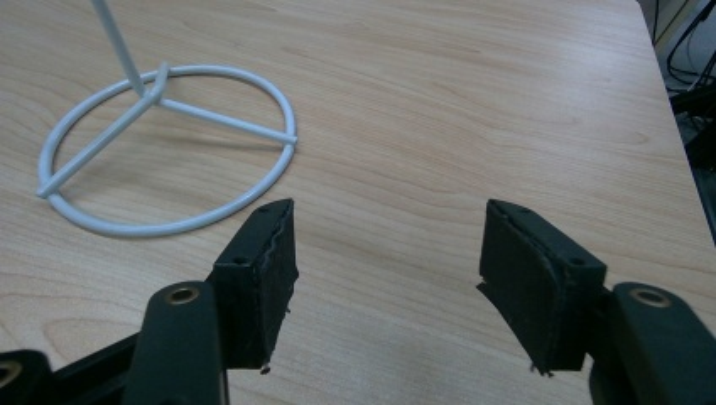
What's the range from the camera to pixel [112, 68]?
25.1 centimetres
Is the distance from the camera to pixel [44, 117] greater than the distance to pixel [637, 388]?
yep
How far is pixel [478, 199] to pixel [637, 388]?
14.3 centimetres
the depth at pixel [276, 245]?
8.3 centimetres
Give an estimate of the distance between pixel [139, 206] and pixel [44, 117].
10.2 centimetres
How far back from the lens is pixel [478, 199]?
19.1 centimetres
How far is pixel [139, 206] from me, looking through this camera?
17.9 centimetres
From this vantage point, how far off is pixel [401, 265]?
16.5 centimetres
